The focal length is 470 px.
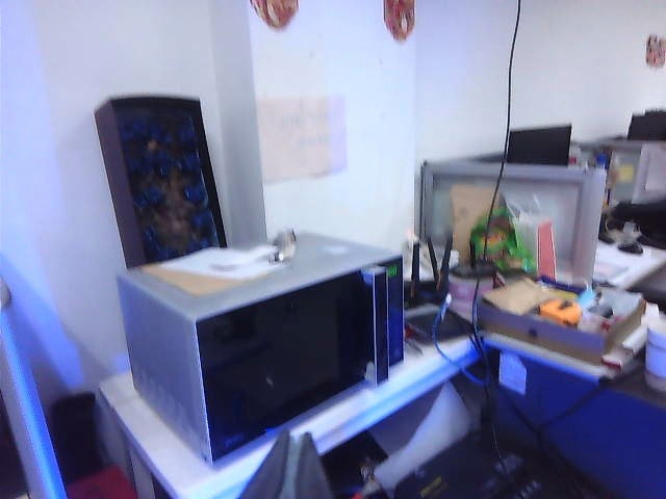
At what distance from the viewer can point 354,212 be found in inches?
56.76

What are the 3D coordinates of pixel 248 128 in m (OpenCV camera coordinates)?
(-0.239, -0.313, 1.207)

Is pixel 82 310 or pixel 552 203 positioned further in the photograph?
pixel 552 203

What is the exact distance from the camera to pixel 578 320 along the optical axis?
3.479 ft

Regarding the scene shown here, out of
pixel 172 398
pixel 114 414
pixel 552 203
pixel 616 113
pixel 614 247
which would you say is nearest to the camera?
pixel 172 398

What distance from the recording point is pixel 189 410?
74.2cm

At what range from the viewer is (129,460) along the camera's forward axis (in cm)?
96.5

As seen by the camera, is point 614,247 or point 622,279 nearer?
point 622,279

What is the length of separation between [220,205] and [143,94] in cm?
32.2

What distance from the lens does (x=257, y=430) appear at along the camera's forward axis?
30.59 inches

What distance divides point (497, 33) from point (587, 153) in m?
0.855

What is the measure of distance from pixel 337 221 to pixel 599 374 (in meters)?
0.772

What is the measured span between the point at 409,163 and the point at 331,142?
13.61 inches

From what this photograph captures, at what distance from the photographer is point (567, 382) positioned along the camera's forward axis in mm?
992

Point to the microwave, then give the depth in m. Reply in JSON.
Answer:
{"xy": [272, 333], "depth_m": 0.760}

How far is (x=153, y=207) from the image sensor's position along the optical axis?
111.5cm

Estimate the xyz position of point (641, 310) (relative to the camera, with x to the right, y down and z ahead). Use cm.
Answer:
(71.2, 14.2, 112.8)

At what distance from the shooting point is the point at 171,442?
0.829m
